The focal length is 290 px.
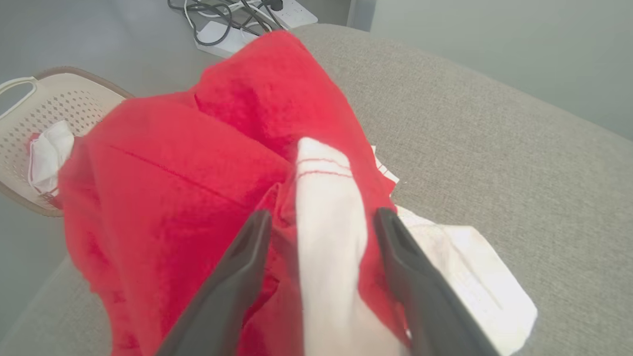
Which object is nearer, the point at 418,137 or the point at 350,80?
the point at 418,137

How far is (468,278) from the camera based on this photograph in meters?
0.157

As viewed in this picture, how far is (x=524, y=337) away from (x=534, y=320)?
17mm

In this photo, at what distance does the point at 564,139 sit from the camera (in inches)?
10.46

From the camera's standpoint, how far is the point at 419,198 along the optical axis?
0.698 ft

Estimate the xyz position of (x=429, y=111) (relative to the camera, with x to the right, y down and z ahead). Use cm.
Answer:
(10.5, -6.2, 26.8)

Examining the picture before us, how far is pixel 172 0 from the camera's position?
997mm

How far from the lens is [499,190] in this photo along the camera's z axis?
0.221 meters

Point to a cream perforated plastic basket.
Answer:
[5,124]

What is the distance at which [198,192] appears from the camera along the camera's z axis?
0.116 meters

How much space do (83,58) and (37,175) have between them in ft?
1.579

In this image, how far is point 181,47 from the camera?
0.898 m

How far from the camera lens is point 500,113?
0.910 ft

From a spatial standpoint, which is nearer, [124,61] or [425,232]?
[425,232]

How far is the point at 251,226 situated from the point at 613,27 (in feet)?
2.025

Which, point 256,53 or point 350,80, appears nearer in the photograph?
point 256,53

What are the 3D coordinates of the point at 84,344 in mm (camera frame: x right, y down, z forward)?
(-137, 98, 165)

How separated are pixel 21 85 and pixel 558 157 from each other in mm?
890
